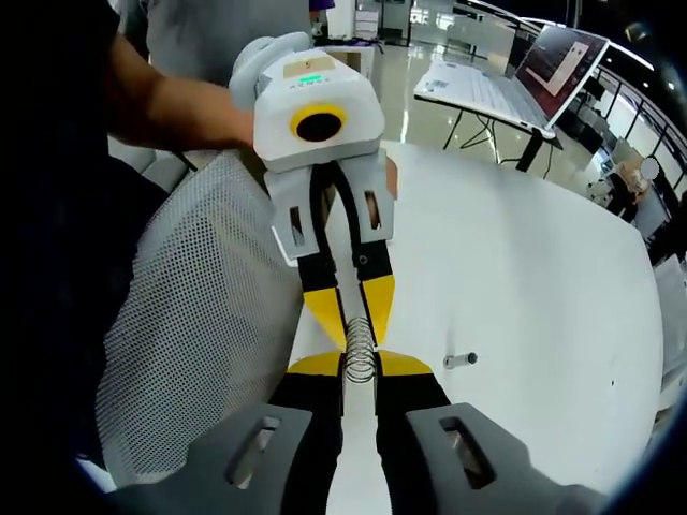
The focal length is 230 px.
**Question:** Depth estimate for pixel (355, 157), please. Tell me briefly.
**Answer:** Somewhere near 0.140 m.

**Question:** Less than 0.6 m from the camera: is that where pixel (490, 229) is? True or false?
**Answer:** True

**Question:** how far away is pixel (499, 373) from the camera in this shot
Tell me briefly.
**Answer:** That's 0.206 m.

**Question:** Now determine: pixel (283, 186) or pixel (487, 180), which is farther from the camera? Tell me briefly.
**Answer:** I'd go with pixel (487, 180).

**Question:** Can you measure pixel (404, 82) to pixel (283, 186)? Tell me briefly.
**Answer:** They're about 3.025 m apart.

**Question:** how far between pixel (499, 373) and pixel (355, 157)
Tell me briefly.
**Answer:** roughly 0.284 m

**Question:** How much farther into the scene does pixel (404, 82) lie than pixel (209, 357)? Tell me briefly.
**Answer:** Approximately 2.036 m.

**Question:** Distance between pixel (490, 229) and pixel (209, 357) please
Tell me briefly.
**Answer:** Just about 0.411 m.

